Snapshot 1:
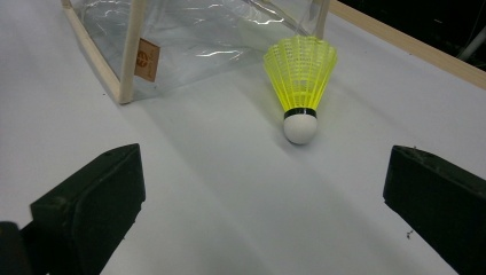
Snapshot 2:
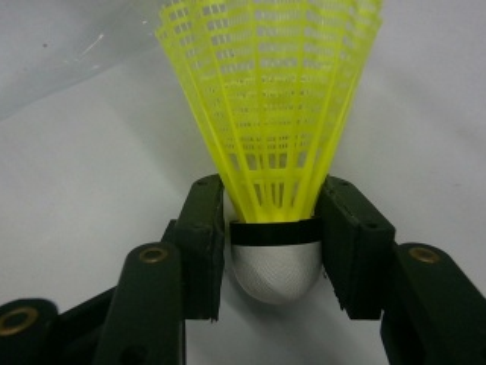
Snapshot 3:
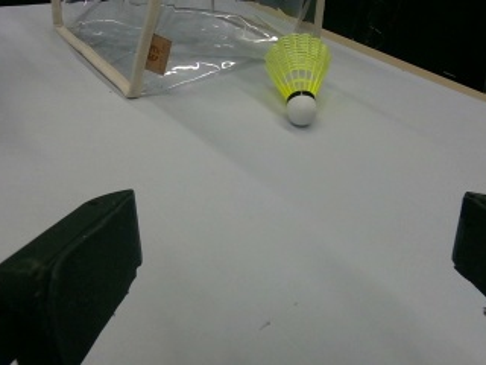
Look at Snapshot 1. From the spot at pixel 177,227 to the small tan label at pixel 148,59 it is 5 inches.
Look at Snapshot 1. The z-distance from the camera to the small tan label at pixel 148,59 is 8 inches.
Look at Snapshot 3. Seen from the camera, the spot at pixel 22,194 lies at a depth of 8 inches.
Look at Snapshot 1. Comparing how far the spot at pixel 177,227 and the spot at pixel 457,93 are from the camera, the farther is the spot at pixel 457,93.
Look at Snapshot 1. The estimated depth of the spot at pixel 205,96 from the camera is 9 inches.
